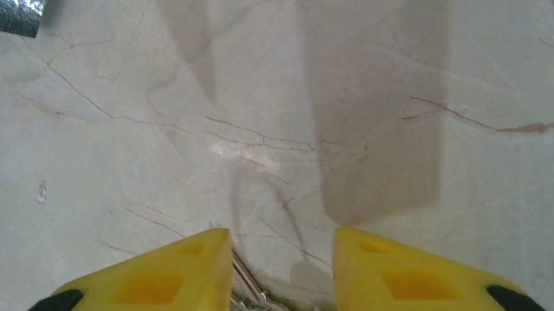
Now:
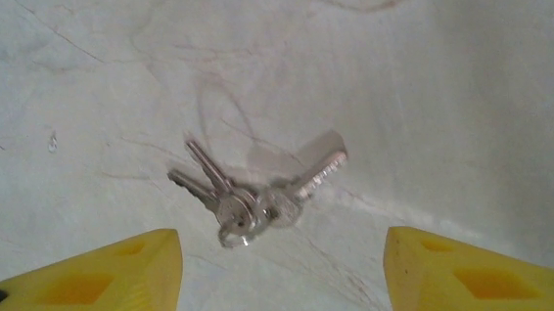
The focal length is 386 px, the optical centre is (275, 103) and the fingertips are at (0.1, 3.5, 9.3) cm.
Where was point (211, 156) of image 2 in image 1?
[244, 259]
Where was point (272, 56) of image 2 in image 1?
[344, 159]
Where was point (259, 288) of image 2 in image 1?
out of view
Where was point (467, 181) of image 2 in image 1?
out of view
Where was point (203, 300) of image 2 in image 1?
out of view
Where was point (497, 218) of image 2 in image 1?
out of view
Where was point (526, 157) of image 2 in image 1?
out of view
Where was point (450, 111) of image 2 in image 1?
out of view
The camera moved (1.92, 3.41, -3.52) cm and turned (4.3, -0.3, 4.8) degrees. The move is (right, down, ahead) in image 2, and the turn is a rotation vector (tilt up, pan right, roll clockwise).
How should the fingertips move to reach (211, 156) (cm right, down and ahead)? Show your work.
Match in image 1: (244, 259)
Lens distortion: small
Corrected for the turn = (244, 259) rotated by (-4.3, 0.3, -4.8) degrees = (260, 296)
Disparity in y = 296 - 156 = 140 px
Pixels from centre = 296 - 103 = 193 px
Depth = (focal length * move down - pixels from centre * move ahead) / disparity = (386 * 3.41 - 193 * (-3.52)) / 140 = (1316.26 - (-679.36)) / 140 = 1995.62 / 140 = 14.3 cm
Right of the camera = (x - centre x) * depth / focal length = (211 - 275) * 14.3 / 386 = -2.4 cm
Down from the camera = (y - centre y) * depth / focal length = (156 - 103) * 14.3 / 386 = 2.0 cm
From the fingertips = (right, down, depth) - fingertips = (-2.4, 2.0, 14.3) - (0.1, 3.5, 9.3) = (-2.5, -1.5, 5.0) cm
Between the fingers? no
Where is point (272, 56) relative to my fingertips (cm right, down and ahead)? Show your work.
Match in image 1: (344, 159)
Lens distortion: small
Corrected for the turn = (344, 159) rotated by (-4.3, 0.3, -4.8) degrees = (353, 183)
Disparity in y = 183 - 56 = 127 px
Pixels from centre = 183 - 103 = 80 px
Depth = (focal length * move down - pixels from centre * move ahead) / disparity = (386 * 3.41 - 80 * (-3.52)) / 127 = (1316.26 - (-281.6)) / 127 = 1597.86 / 127 = 12.6 cm
Right of the camera = (x - centre x) * depth / focal length = (272 - 275) * 12.6 / 386 = -0.1 cm
Down from the camera = (y - centre y) * depth / focal length = (56 - 103) * 12.6 / 386 = -1.5 cm
From the fingertips = (right, down, depth) - fingertips = (-0.1, -1.5, 12.6) - (0.1, 3.5, 9.3) = (-0.2, -5.0, 3.3) cm
Between the fingers? no
